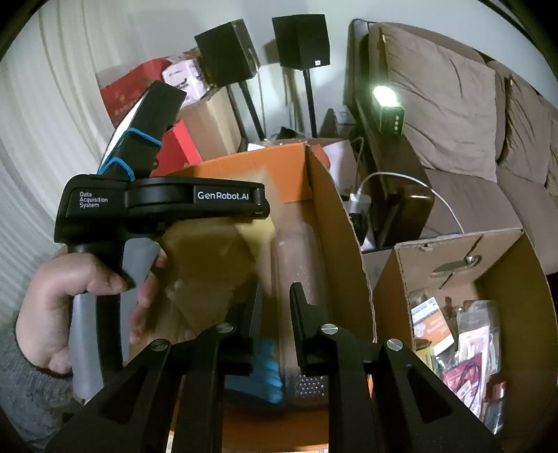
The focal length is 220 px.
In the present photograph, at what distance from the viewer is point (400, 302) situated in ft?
0.522

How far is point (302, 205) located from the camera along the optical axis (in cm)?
31.0

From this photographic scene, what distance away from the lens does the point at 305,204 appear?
0.309 meters

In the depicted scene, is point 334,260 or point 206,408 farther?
point 334,260

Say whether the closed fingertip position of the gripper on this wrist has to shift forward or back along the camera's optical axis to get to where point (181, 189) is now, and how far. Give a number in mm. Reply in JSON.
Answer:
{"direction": "back", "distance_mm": 27}

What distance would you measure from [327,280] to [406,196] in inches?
8.54

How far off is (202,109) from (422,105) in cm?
70.0

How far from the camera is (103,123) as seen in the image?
509mm

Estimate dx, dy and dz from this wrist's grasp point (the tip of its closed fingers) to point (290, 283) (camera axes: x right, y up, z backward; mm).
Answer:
(18, -24, -111)

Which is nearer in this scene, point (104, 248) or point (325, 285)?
point (104, 248)

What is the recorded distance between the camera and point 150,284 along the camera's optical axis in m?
0.122

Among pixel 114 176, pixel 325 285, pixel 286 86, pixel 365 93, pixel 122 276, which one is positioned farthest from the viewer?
pixel 286 86

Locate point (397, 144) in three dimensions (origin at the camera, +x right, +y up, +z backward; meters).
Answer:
(0.282, 0.198, -0.404)

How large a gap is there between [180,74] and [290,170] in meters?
0.564

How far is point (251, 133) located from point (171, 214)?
97.8cm

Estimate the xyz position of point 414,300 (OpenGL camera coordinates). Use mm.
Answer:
(192, -95, -237)

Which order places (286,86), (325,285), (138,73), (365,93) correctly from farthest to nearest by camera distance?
(286,86) → (365,93) → (138,73) → (325,285)

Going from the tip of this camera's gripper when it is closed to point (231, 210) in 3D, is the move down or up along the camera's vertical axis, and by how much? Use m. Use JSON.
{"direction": "up", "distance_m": 0.048}

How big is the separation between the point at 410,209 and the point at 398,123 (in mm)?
225

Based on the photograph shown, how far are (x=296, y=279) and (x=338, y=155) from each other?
52.9 centimetres

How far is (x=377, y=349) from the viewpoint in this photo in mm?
66

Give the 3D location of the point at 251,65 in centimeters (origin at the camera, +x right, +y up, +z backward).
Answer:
(-7.0, 53.5, -54.1)

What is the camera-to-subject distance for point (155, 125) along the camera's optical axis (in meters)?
0.104

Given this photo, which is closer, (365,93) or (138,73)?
(138,73)

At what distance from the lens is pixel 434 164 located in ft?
1.786

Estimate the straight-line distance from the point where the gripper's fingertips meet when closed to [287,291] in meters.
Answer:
0.110

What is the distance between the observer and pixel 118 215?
8.4 cm
